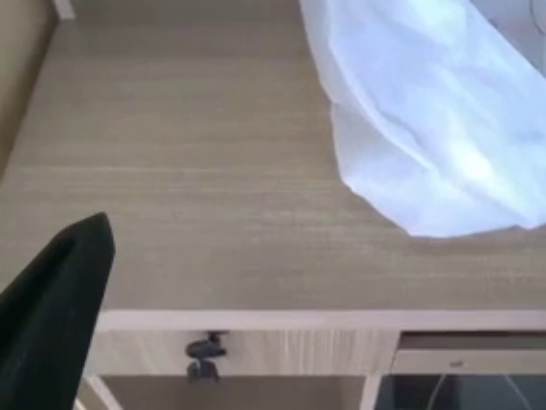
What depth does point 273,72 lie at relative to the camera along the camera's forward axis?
0.581 meters

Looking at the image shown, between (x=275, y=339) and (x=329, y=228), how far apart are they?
9.5cm

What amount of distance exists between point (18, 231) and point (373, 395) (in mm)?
370

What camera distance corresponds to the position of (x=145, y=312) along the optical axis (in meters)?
0.436

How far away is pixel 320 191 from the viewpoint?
49.6cm

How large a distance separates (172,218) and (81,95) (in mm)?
160

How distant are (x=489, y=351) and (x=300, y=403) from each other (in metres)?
0.525

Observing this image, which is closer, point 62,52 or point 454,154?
point 454,154

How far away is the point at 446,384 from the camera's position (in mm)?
1110

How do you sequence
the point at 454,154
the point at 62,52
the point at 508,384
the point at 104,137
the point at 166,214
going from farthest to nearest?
the point at 508,384, the point at 62,52, the point at 104,137, the point at 166,214, the point at 454,154

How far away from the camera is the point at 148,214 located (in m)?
0.485

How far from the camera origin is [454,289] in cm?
44.2

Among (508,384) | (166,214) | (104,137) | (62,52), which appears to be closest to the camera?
(166,214)

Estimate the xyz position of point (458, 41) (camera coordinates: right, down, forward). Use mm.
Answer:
(123, -108, 437)

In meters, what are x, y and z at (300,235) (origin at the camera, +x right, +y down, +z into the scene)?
(0.019, 0.024, 0.470)

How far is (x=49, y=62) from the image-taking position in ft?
1.947

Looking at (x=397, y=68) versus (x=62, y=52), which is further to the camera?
(x=62, y=52)

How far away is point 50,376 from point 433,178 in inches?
14.37

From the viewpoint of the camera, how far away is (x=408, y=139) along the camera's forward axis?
44.2 centimetres

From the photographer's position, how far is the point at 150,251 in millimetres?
465

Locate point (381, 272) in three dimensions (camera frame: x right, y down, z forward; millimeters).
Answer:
(76, 49, 450)

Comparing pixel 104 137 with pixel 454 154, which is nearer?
pixel 454 154

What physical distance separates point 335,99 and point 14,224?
0.267 meters
